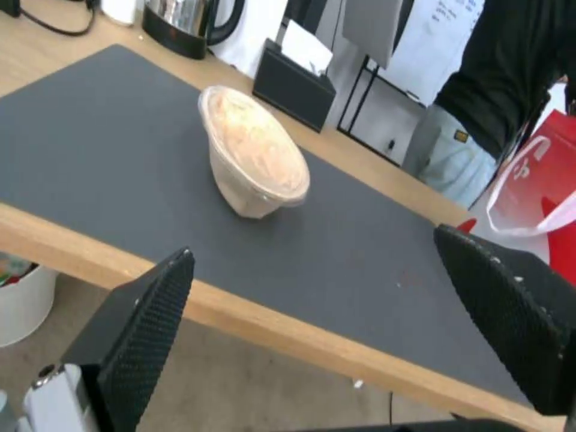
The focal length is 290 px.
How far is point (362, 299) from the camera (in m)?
0.38
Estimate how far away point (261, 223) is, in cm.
39.2
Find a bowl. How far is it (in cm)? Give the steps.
Position in the image: (255, 153)
Edge pixels: (227, 86), (275, 210)
Size in pixels = sqrt((275 - 227)**2 + (210 - 86)**2) = 133 px
True size ~ 19.2 cm
Depth = focal length * true size / size in pixels = 290 * 19.2 / 133 = 41.9 cm
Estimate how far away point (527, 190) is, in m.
0.48
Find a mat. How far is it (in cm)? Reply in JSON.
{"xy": [89, 137], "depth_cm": 34.2}
